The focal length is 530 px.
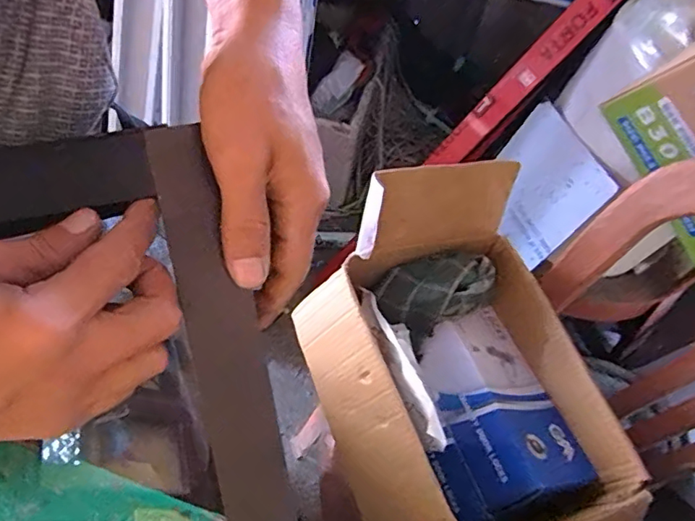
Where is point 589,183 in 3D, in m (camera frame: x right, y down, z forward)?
(0.342, -0.108, 0.814)

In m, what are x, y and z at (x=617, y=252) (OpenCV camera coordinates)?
(0.298, -0.007, 0.634)

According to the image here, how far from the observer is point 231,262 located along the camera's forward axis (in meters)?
0.261

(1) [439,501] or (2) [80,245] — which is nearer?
(2) [80,245]

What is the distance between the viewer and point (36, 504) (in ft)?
1.371

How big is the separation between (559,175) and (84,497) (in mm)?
776

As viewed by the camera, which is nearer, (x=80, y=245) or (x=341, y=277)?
(x=80, y=245)

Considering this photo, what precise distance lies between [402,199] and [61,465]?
0.432 m

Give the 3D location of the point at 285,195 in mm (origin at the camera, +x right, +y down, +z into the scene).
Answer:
(-32, -32, 269)

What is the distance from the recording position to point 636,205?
0.617 meters

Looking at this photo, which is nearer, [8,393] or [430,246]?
[8,393]

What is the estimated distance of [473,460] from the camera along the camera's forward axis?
1.900 feet

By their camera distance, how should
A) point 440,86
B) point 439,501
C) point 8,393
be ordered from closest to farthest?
point 8,393, point 439,501, point 440,86

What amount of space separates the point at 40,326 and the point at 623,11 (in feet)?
2.712

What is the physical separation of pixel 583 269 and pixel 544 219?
22.8 cm

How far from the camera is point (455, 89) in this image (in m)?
1.562

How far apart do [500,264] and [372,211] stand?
0.192 m

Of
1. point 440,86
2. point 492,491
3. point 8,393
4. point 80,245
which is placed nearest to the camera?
point 8,393

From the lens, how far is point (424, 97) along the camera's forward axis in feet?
5.220

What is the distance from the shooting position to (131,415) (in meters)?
0.478

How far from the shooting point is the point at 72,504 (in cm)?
42.5

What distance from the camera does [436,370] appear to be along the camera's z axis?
0.627m

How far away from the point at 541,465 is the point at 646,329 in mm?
709
